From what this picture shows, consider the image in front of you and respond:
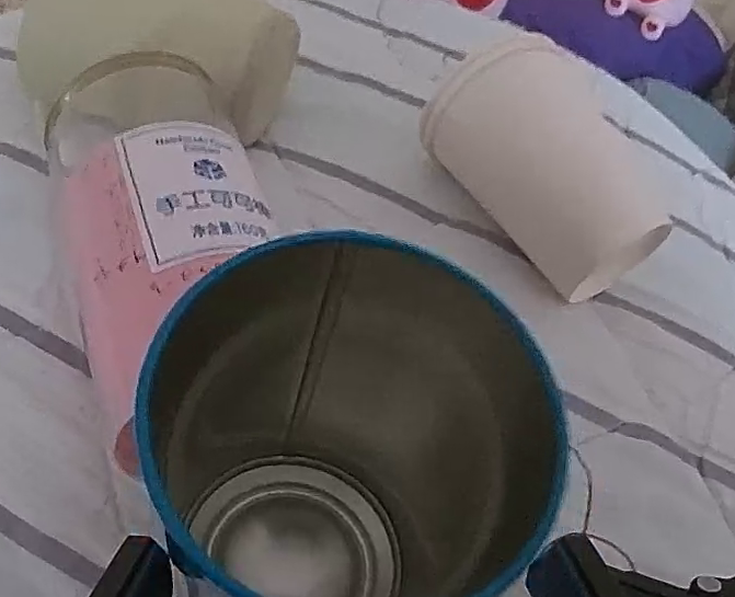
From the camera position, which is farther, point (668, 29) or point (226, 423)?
point (668, 29)

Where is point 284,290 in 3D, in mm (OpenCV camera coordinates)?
(-14, -1, 113)

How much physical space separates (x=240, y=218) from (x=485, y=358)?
0.294ft

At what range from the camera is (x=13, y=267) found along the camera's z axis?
0.223 metres

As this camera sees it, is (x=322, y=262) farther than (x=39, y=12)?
No

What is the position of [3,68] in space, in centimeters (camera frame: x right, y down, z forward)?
(-18.0, -12.0, 29.1)

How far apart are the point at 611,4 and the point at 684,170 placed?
538 mm

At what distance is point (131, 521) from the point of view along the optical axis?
7.05 inches

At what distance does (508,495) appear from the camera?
10.6 cm

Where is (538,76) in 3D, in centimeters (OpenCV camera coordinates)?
(6.5, -8.6, 24.3)

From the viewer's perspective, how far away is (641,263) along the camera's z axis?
11.14 inches

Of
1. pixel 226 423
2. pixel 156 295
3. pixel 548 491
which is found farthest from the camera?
pixel 156 295

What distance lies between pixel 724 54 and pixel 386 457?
93.4 cm

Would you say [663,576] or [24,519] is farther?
[663,576]

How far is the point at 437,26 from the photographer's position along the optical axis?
14.83 inches

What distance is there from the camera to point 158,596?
10.2 cm

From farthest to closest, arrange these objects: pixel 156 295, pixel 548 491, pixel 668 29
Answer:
pixel 668 29 > pixel 156 295 > pixel 548 491

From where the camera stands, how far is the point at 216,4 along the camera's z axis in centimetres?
24.2

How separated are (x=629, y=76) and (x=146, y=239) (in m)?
0.739

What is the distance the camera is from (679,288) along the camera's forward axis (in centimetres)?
27.9

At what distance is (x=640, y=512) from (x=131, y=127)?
0.207m

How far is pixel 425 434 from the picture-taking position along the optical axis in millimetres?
128

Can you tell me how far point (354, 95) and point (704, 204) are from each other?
189mm
